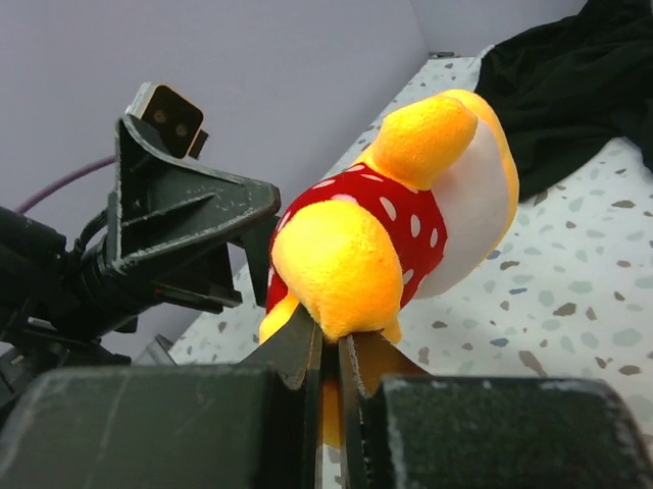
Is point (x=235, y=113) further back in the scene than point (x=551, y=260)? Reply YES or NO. YES
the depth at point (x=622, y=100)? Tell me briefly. It's roughly 43.2 centimeters from the lens.
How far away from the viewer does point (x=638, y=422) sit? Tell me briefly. 28.8 centimeters, roughly.
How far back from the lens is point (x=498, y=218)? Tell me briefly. The camera is 16.8 centimeters from point (x=498, y=218).
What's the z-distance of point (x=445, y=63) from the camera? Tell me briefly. The depth is 73.3 centimeters.
